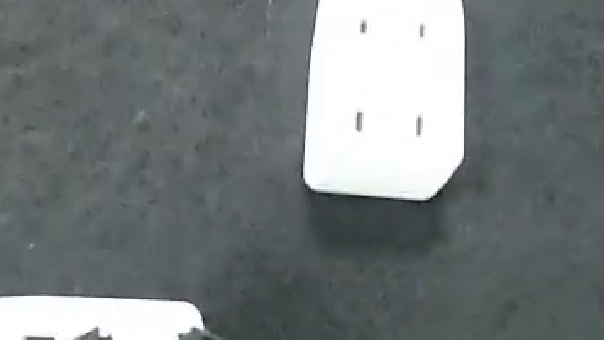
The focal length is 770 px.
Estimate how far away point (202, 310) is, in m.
0.165
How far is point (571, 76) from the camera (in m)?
0.171
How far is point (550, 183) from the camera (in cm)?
16.7
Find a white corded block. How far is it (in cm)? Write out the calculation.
Pixel: (384, 137)
Endpoints: (309, 63), (465, 73)
Apparent size = √((465 - 309)² + (73 - 63)²) = 156 px
Physical size ≈ 3.2 cm
Distance from the camera = focal length × physical size / apparent size = 770 × 3.2 / 156 = 15.8 cm
